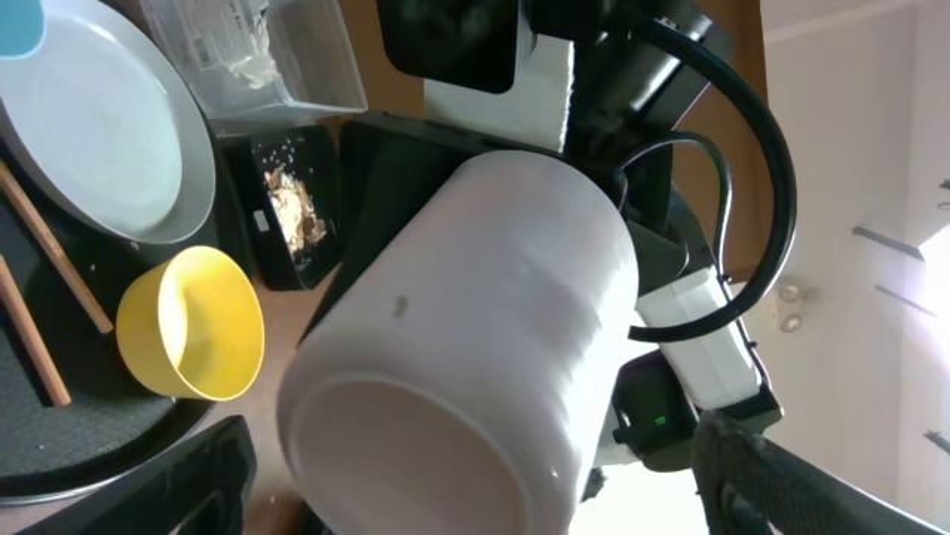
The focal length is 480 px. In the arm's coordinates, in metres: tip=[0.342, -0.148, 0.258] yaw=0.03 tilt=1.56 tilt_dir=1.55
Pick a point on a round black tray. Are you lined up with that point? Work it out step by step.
Round black tray: at (70, 446)
Going straight down, the gripper lands: left of the picture
Gap right in the picture ≈ 0.085 m
Gap up in the picture ≈ 0.130 m
Picture right, in the arm's axes = (cos(yaw), sin(yaw)) = (cos(0.03), sin(0.03)) = (1.000, 0.030)
Picture up, in the arm's axes = (-sin(yaw), cos(yaw)) = (-0.030, 1.000)
Move = gap right × picture right + gap up × picture up = 0.085 × (1.000, 0.030) + 0.130 × (-0.030, 1.000) = (0.081, 0.133) m
Target = tip + move = (0.342, -0.148) + (0.081, 0.133) = (0.423, -0.015) m
Length of the move = √(0.081² + 0.133²) = 0.156 m
Lined up (within 0.02 m)? 0.156 ≥ 0.02, so no
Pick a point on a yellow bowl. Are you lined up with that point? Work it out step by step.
Yellow bowl: at (189, 321)
Going straight down, the gripper lands: left of the picture
Gap right in the picture ≈ 0.088 m
Gap up in the picture ≈ 0.259 m
Picture right, in the arm's axes = (cos(yaw), sin(yaw)) = (cos(0.03), sin(0.03)) = (1.000, 0.030)
Picture up, in the arm's axes = (-sin(yaw), cos(yaw)) = (-0.030, 1.000)
Move = gap right × picture right + gap up × picture up = 0.088 × (1.000, 0.030) + 0.259 × (-0.030, 1.000) = (0.080, 0.262) m
Target = tip + move = (0.342, -0.148) + (0.080, 0.262) = (0.422, 0.114) m
Length of the move = √(0.080² + 0.262²) = 0.274 m
Lined up (within 0.02 m)? 0.274 ≥ 0.02, so no
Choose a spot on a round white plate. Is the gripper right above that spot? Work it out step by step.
Round white plate: at (104, 133)
Going straight down, the gripper lands: left of the picture
Gap right in the picture ≈ -0.066 m (as if seen from straight overhead; perspective puts the point's pixel right of the landing spot)
Gap up in the picture ≈ 0.295 m
Picture right, in the arm's axes = (cos(yaw), sin(yaw)) = (cos(0.03), sin(0.03)) = (1.000, 0.030)
Picture up, in the arm's axes = (-sin(yaw), cos(yaw)) = (-0.030, 1.000)
Move = gap right × picture right + gap up × picture up = -0.066 × (1.000, 0.030) + 0.295 × (-0.030, 1.000) = (-0.075, 0.293) m
Target = tip + move = (0.342, -0.148) + (-0.075, 0.293) = (0.267, 0.145) m
Length of the move = √((-0.075)² + 0.293²) = 0.302 m
Lined up (within 0.02 m)? 0.302 ≥ 0.02, so no
